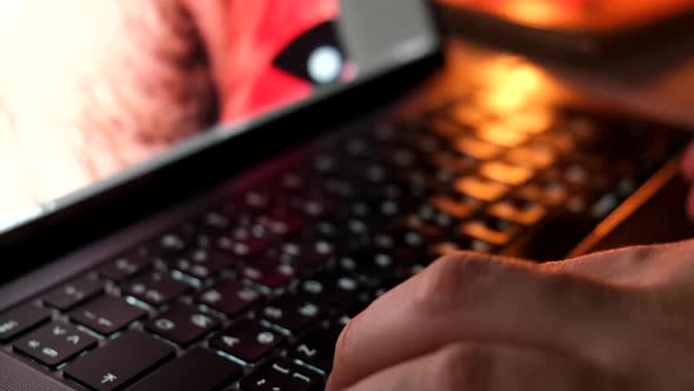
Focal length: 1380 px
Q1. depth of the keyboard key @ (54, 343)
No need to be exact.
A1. Approx. 30 cm

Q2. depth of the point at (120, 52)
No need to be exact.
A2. Approx. 36 cm

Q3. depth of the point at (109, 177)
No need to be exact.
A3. Approx. 36 cm

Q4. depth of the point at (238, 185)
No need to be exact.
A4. Approx. 39 cm

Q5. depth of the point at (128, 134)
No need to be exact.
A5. Approx. 36 cm

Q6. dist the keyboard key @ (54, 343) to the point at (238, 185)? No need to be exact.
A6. Approx. 10 cm

